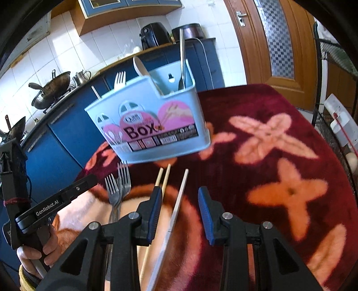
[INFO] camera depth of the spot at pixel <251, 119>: 0.242 meters
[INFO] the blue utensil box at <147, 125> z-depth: 0.199 meters
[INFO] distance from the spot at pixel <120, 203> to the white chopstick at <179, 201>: 0.096 meters
